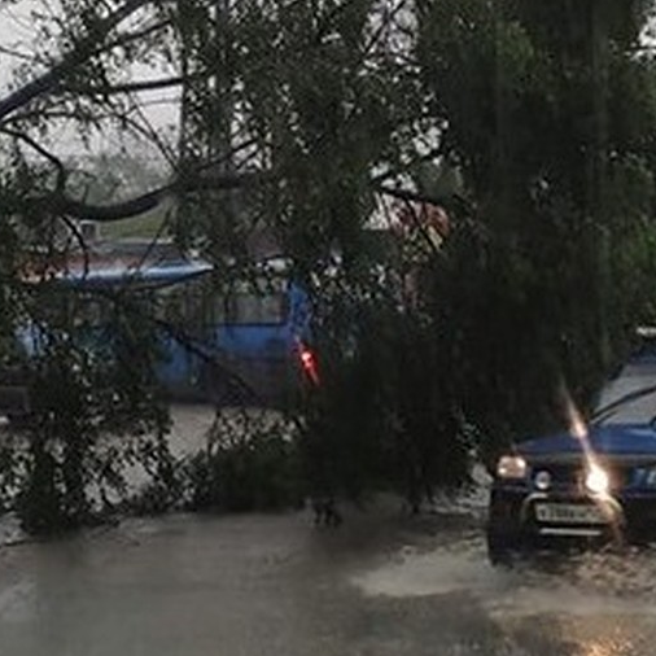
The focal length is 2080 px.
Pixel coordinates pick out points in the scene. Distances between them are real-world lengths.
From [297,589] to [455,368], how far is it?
126 inches

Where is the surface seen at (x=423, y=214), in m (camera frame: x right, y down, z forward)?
(0.73, -0.87, 16.03)

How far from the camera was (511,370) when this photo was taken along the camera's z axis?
52.5ft

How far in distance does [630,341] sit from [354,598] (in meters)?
4.13

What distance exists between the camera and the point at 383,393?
52.5ft

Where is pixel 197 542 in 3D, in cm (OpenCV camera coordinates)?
(-99, 162, 1585)

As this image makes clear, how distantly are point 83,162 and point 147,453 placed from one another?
2.32 metres

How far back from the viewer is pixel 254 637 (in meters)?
11.3

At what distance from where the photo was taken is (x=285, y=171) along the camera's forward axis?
49.4 ft

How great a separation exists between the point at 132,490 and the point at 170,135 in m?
3.03

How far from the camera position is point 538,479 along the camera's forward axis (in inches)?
535

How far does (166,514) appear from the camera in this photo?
17.1 meters

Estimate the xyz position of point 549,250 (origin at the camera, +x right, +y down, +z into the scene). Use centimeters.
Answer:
(168, -59, 1591)

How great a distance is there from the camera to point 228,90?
15.1 m

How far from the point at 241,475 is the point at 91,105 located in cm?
332

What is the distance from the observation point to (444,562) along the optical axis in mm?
14467

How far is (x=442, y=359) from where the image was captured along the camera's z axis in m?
16.0

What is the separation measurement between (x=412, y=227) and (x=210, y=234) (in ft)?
5.15
